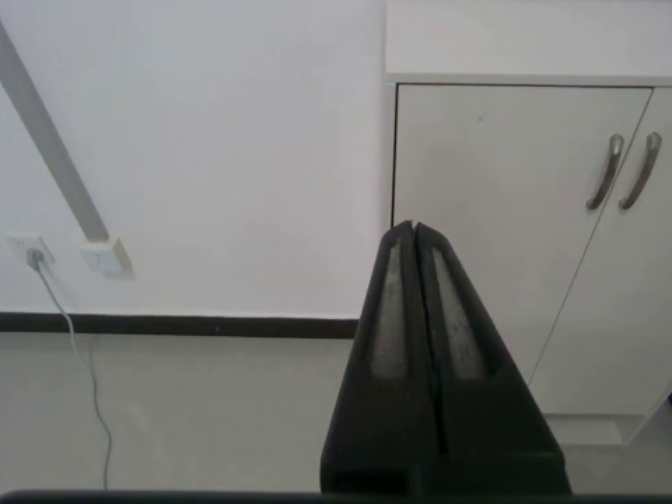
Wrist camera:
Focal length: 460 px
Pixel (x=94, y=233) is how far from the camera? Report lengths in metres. 0.904
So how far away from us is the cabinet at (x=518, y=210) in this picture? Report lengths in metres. 0.477
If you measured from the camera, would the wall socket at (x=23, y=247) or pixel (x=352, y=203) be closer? pixel (x=352, y=203)
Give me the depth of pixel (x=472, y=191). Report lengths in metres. 0.462
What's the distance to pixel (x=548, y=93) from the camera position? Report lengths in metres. 0.389
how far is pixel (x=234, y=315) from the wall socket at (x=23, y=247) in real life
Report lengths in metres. 0.430
